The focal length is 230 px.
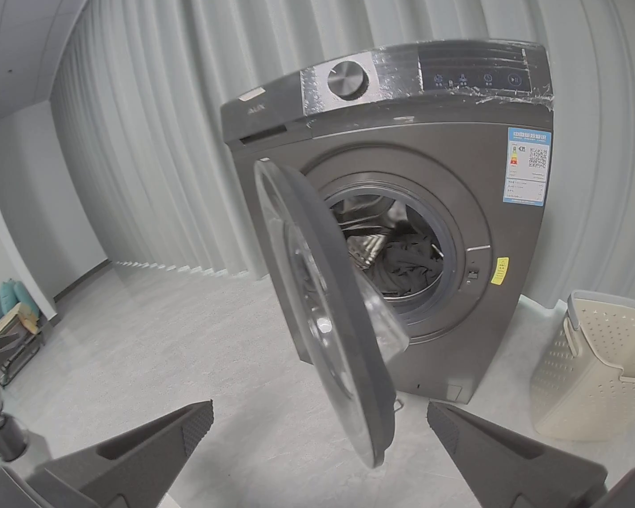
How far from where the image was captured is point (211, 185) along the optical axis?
129.7 centimetres

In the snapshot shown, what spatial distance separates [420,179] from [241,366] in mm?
889

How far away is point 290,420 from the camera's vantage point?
0.602 m

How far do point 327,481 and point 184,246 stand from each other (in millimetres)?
1799

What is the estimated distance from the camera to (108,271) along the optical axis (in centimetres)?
262.5

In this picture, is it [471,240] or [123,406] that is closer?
[471,240]

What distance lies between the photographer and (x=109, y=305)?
5.329 ft

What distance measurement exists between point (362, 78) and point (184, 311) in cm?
146.9

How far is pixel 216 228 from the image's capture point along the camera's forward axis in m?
1.405

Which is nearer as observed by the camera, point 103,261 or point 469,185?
point 469,185

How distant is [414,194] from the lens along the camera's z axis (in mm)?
362

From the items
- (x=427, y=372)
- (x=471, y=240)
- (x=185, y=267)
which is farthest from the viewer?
(x=185, y=267)

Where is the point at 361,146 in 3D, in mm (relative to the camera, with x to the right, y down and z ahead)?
(72, -177, 363)

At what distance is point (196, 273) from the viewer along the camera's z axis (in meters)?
1.776

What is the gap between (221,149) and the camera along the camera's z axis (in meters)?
1.116

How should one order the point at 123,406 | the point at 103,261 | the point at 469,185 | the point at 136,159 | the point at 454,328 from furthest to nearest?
the point at 103,261, the point at 136,159, the point at 123,406, the point at 454,328, the point at 469,185

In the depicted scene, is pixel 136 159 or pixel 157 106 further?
pixel 136 159

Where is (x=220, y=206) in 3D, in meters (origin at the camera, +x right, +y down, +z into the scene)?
(-0.590, -0.303, 1.359)

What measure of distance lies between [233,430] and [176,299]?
1.153 meters

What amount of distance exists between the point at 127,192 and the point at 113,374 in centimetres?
156.0

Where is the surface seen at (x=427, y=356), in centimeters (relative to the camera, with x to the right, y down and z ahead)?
(27.5, 24.7, 50.1)

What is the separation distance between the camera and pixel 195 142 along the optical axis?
1.175 metres

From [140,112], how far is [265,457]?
1.964 meters
